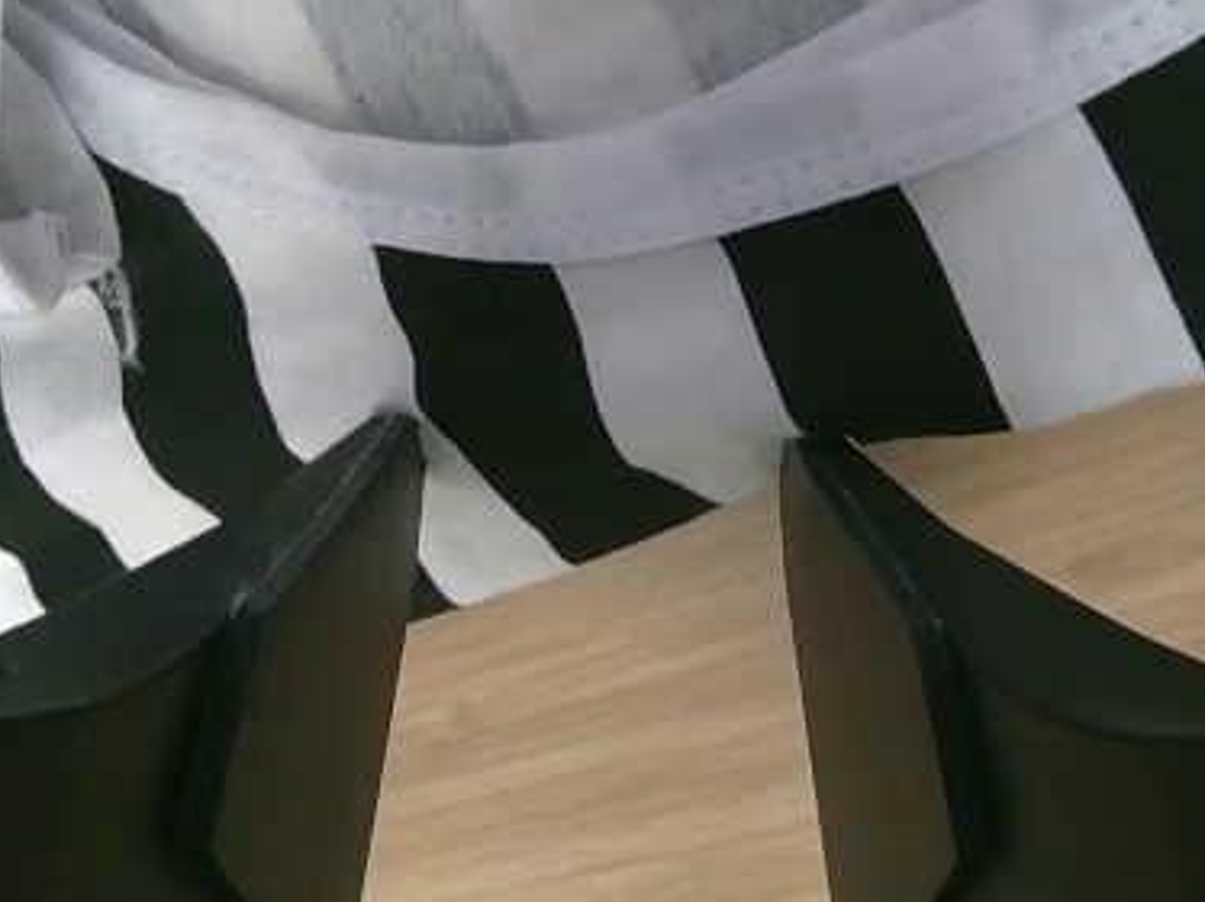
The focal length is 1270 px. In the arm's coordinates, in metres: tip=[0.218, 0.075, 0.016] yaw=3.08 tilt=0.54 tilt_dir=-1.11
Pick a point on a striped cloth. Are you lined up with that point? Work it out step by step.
Striped cloth: pixel (629, 27)
Where the gripper would land: (594, 459)
Error right in the image ≈ 0.003 m
Error up in the image ≈ 0.051 m
Image right, in the arm's axes = (cos(yaw), sin(yaw)) = (cos(3.08), sin(3.08)) = (-0.998, 0.062)
Image up, in the arm's axes = (-sin(yaw), cos(yaw)) = (-0.062, -0.998)
Move = error right · image right + error up · image up = 0.003 · (-0.998, 0.062) + 0.051 · (-0.062, -0.998) = (-0.006, -0.051) m
New position = tip + move = (0.218, 0.075) + (-0.006, -0.051) = (0.212, 0.024) m
Length of the move = √((-0.006)² + (-0.051)²) = 0.051 m
Lined up (within 0.02 m)? 0.051 ≥ 0.02, so no
